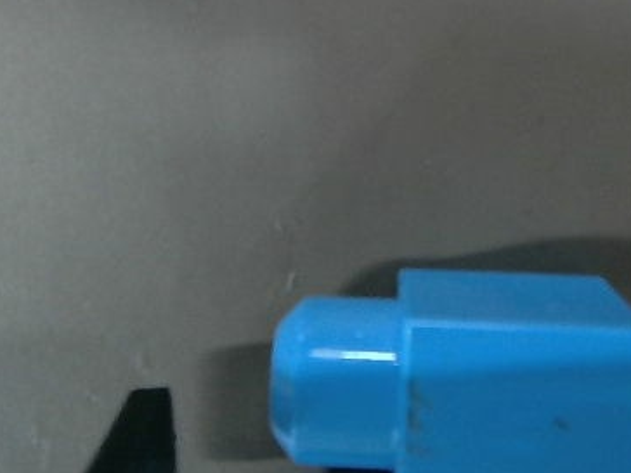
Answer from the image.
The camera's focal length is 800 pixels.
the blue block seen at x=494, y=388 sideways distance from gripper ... right 0.9 cm
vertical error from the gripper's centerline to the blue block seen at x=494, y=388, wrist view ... up 2.2 cm
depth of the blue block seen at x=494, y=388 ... 11.9 cm
